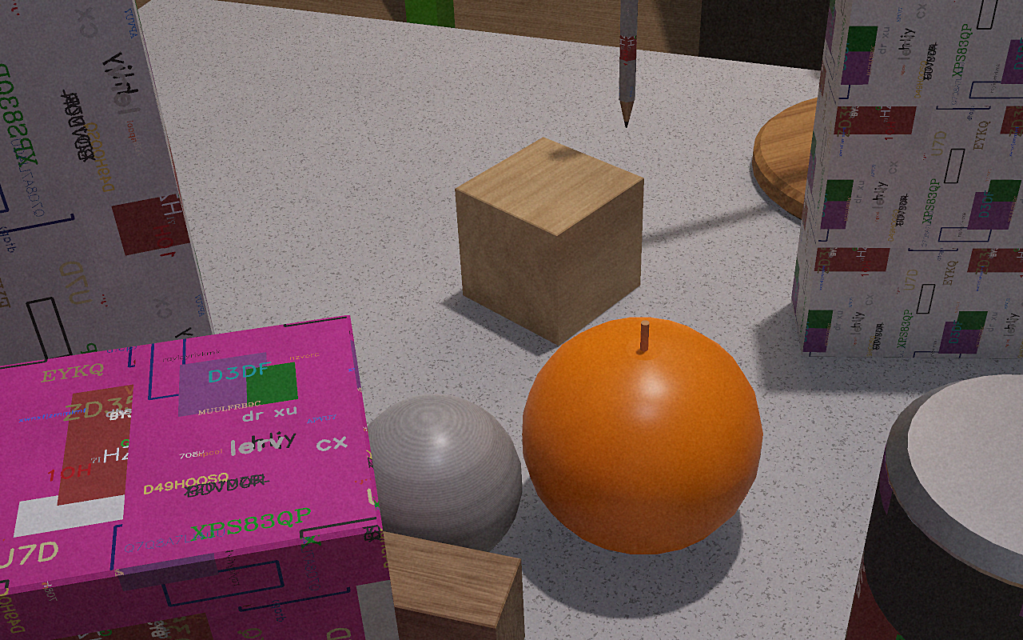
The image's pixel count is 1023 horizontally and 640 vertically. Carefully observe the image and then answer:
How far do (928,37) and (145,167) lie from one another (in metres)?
0.25

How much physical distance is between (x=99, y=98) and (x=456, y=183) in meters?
0.26

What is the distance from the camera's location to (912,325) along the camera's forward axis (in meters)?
0.46

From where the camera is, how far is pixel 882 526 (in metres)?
0.27

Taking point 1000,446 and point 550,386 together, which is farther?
point 550,386

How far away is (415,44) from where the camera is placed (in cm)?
72.1

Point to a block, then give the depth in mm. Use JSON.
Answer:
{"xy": [550, 238], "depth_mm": 459}

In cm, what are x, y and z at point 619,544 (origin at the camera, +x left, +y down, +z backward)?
(-3.4, 7.0, -37.4)

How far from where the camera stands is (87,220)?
376 mm

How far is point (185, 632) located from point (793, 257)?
37.4 centimetres

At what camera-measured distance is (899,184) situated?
0.43 meters

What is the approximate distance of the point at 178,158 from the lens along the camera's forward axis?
24.51 inches

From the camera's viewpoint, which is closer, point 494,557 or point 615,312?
point 494,557

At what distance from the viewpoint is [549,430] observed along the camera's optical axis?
1.216 feet

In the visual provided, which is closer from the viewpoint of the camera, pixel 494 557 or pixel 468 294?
pixel 494 557

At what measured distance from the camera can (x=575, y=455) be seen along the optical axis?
0.36 m

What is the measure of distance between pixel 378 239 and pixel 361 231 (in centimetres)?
1.1

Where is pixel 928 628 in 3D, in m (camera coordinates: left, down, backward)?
(-0.090, 0.066, -0.259)
